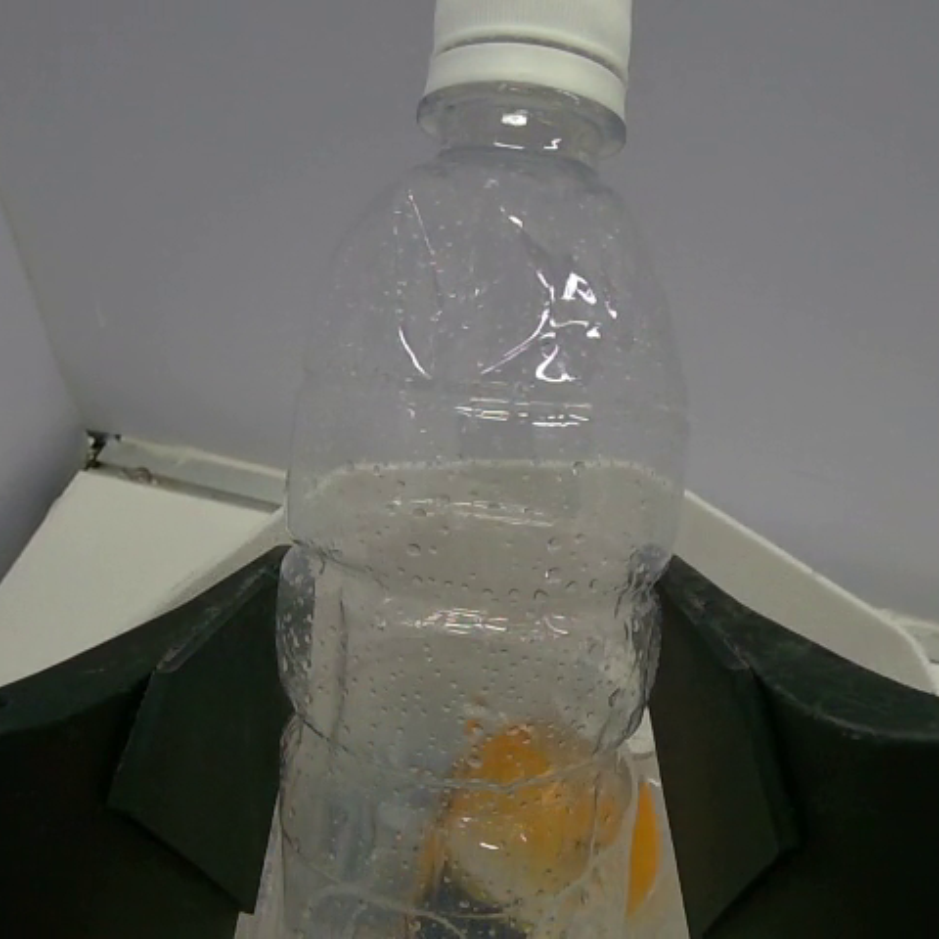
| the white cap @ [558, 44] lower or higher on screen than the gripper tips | Higher. |
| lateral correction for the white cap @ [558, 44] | Right. |
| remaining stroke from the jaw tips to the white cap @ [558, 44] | 1.4 inches. |
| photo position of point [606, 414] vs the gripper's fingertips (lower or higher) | Higher. |
